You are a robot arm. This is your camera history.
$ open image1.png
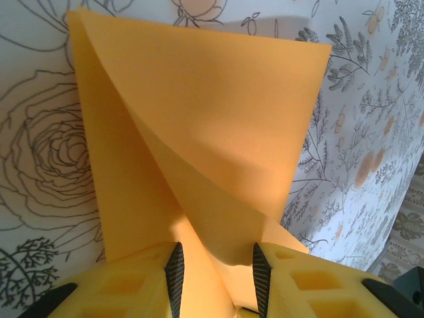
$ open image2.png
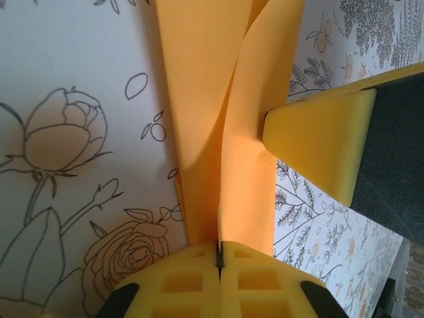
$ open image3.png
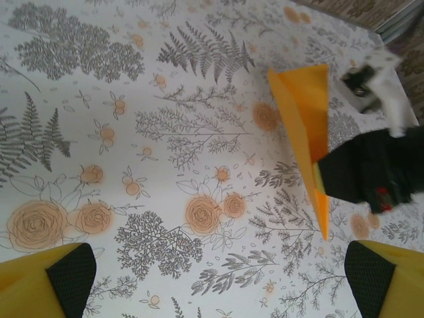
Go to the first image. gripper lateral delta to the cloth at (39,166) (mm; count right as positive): -43
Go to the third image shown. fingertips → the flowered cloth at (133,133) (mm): 206
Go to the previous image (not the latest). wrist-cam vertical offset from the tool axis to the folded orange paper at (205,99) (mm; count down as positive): -53
